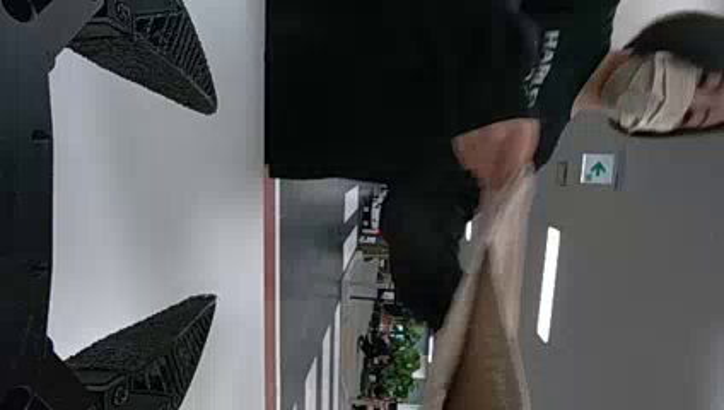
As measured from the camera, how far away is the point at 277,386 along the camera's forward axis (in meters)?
3.339

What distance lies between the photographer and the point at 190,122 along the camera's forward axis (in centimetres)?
39.7

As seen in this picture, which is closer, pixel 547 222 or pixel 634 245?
pixel 634 245

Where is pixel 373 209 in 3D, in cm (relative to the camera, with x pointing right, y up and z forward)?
(29.3, -15.6, 994.0)

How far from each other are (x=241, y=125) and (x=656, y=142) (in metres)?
2.889

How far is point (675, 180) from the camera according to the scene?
89.05 inches

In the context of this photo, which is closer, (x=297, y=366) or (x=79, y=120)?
(x=79, y=120)

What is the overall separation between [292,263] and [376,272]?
22.005 ft

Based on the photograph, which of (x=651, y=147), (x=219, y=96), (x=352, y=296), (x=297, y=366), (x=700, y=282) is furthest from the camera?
(x=352, y=296)

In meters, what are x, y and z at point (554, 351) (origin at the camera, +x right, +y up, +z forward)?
(2.019, -1.554, 3.859)

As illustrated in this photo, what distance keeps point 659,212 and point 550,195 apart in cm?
180.2

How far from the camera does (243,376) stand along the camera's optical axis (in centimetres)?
57.2

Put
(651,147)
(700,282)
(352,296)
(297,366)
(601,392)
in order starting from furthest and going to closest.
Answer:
(352,296) > (297,366) > (601,392) > (651,147) > (700,282)

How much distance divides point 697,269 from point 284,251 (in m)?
2.953

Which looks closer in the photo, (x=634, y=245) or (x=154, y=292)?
(x=154, y=292)

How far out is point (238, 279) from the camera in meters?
0.536

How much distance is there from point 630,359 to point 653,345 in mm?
276

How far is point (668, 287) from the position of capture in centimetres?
229.1

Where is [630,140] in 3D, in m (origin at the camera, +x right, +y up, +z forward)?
(1.992, 0.464, 2.713)

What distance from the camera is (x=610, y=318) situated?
2877mm

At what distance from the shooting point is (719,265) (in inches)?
76.42

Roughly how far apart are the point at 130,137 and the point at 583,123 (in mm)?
3933

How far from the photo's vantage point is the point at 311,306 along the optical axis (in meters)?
4.598
